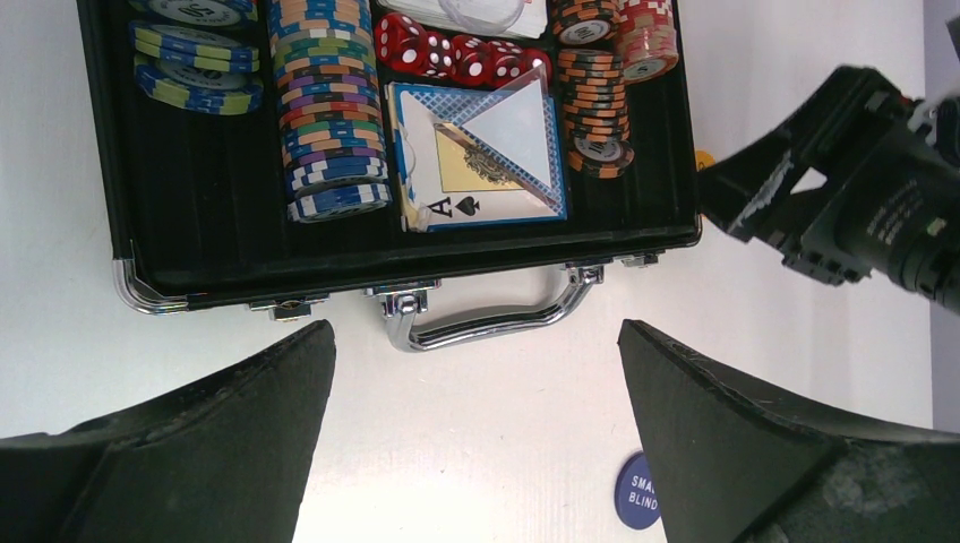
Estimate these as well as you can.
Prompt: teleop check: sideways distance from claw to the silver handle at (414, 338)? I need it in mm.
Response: It comes to 31 mm left.

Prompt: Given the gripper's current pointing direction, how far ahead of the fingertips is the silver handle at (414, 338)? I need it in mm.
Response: About 44 mm along the axis.

